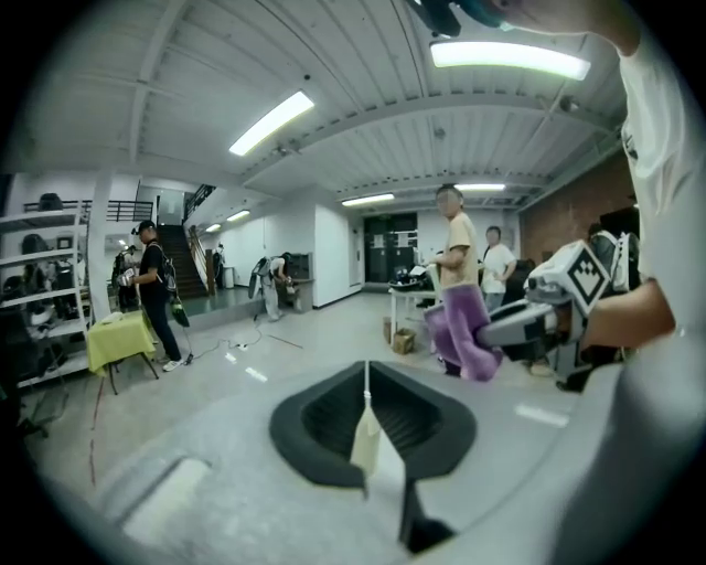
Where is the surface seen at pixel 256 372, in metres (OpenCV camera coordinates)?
(-1.151, 0.979, 1.486)

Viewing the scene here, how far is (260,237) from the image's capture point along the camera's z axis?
4364 millimetres

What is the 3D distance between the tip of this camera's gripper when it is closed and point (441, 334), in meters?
0.140

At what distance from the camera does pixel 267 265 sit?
289.5 centimetres

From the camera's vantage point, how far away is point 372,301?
4.490m

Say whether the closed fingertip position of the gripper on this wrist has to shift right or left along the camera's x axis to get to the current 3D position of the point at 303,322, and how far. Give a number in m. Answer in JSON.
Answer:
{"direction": "left", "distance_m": 1.111}

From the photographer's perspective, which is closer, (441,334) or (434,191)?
(441,334)

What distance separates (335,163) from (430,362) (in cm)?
354.1

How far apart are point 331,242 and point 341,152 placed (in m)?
2.160

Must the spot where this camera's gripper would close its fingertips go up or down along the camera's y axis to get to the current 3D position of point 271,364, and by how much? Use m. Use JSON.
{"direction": "down", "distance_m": 0.898}

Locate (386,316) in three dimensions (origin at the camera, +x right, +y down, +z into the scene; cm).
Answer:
(47.4, 70.7, 334.6)

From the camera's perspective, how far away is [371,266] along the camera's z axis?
614.2 cm

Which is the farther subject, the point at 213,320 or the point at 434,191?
the point at 434,191

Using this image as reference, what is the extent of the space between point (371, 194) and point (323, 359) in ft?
11.990

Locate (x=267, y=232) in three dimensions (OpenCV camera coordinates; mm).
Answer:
(-2708, -1397, 4233)

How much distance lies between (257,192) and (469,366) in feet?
14.640

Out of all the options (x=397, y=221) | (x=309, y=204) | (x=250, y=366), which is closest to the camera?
(x=250, y=366)

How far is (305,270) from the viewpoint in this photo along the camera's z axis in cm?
373.2

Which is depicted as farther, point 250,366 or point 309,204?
point 309,204

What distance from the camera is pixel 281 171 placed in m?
2.744

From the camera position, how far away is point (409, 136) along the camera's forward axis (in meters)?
1.959

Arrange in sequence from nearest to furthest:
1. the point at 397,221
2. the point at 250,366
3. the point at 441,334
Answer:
the point at 441,334
the point at 250,366
the point at 397,221

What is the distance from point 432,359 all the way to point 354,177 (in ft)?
12.100

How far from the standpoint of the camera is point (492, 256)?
1737 millimetres

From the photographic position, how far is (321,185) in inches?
142.29

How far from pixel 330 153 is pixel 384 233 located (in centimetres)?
364.6

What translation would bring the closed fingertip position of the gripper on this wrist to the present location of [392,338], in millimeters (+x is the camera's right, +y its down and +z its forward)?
(363, 680, 1967)
